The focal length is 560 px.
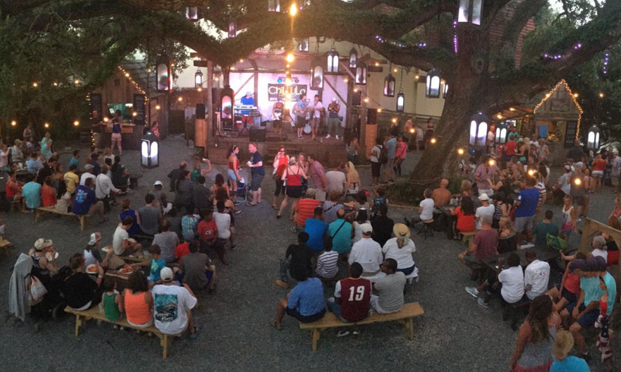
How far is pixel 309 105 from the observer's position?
77.0 feet

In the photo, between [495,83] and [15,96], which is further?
[495,83]

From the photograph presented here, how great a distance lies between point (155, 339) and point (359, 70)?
1327 centimetres

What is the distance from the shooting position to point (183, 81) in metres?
44.5

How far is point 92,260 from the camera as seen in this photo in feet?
27.0

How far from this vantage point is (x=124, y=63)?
2582 cm

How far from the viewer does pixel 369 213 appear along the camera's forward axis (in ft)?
42.3

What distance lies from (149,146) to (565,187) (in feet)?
32.4

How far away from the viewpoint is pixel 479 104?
1485cm

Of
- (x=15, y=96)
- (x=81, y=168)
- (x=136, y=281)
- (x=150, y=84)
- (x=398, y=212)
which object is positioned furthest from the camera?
(x=150, y=84)

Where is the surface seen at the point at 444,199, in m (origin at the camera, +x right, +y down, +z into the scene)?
(2.93, 0.30, 12.15)

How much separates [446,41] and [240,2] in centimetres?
1293

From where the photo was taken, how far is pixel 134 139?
2141 centimetres

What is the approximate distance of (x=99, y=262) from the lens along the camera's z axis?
27.4 ft

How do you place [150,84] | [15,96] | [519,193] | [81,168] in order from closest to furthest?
[15,96]
[519,193]
[81,168]
[150,84]

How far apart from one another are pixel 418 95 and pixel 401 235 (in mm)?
21451

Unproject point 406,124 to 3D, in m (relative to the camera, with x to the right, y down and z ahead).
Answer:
(4.04, -2.61, 23.42)

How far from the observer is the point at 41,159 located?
569 inches

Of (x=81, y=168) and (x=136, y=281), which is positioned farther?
(x=81, y=168)

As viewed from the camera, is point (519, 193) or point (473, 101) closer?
point (519, 193)

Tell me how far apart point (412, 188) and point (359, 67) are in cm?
586

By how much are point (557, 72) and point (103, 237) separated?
1205 centimetres

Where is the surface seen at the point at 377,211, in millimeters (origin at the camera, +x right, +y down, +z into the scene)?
(1275, 496, 10610)
